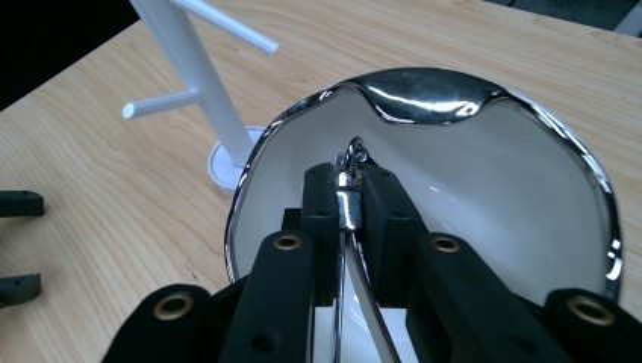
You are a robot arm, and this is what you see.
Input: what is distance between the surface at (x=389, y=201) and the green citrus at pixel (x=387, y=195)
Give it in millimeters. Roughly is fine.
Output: Can't see any green citrus
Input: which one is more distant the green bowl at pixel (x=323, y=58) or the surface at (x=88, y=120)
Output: Not visible
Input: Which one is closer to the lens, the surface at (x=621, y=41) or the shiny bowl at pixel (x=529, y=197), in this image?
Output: The shiny bowl at pixel (x=529, y=197)
